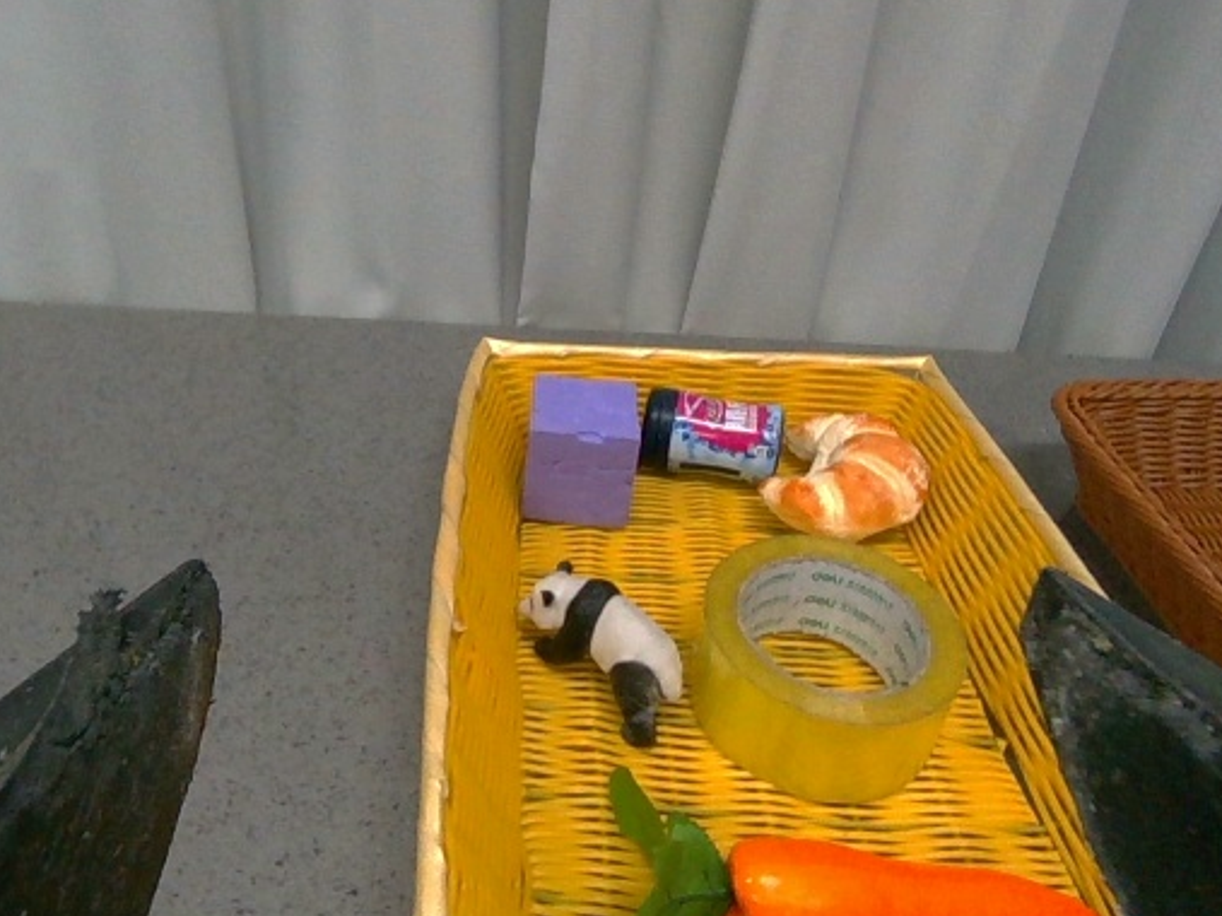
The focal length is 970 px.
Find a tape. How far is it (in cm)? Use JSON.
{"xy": [844, 746], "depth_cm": 37.4}
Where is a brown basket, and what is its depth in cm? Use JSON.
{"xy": [1187, 461], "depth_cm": 58.7}
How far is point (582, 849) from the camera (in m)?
0.367
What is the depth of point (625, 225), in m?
0.689
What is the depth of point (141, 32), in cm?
61.8
